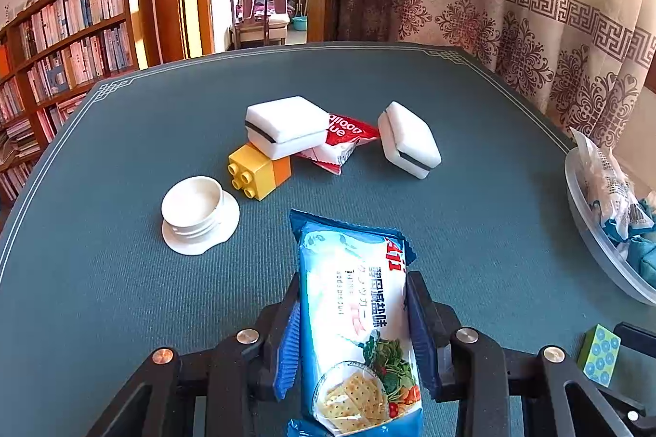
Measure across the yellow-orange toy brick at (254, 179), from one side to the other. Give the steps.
Real span ≈ 3.6 cm
Edge pixels: (248, 198), (263, 154)
Apparent span = √((263 − 248)² + (198 − 154)²) = 46 px
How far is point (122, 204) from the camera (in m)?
0.209
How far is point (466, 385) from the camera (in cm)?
6.1
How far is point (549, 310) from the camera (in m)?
0.179
